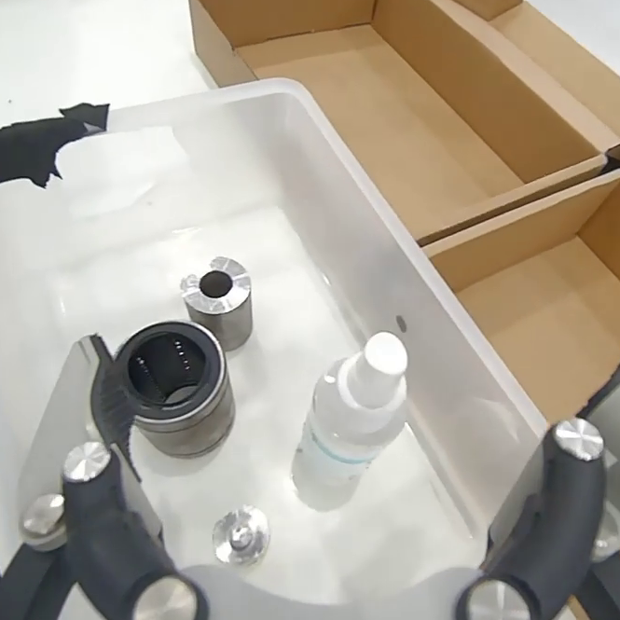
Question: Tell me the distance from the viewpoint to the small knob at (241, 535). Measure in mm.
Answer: 226 mm

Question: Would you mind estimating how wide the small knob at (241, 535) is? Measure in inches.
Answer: 1.2 in

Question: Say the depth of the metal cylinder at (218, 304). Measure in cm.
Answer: 24.3 cm

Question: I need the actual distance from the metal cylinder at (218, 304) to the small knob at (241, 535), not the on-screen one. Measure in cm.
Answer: 12.1 cm

